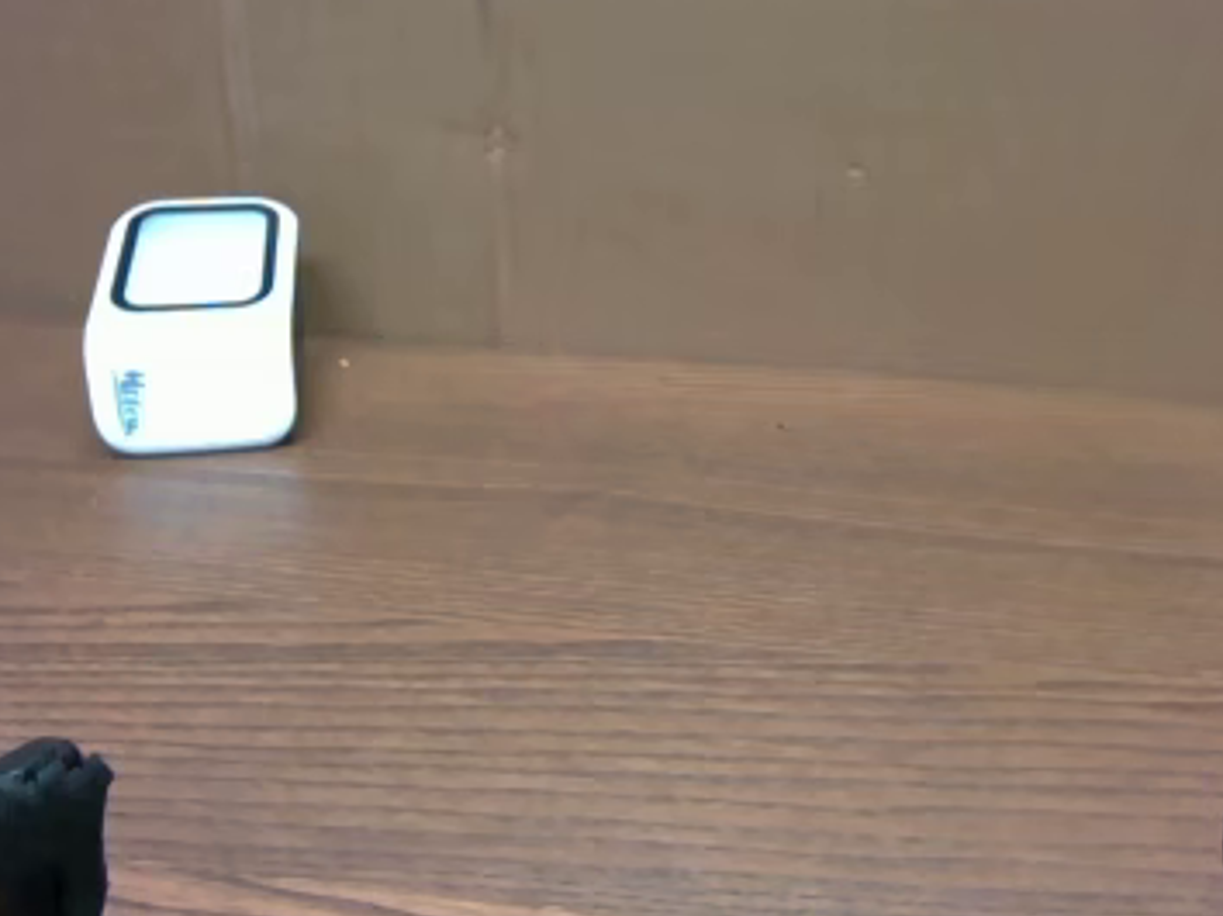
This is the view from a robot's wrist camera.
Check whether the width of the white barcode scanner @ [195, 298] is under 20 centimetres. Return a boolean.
True
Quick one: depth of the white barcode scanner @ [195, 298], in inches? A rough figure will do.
20 inches.
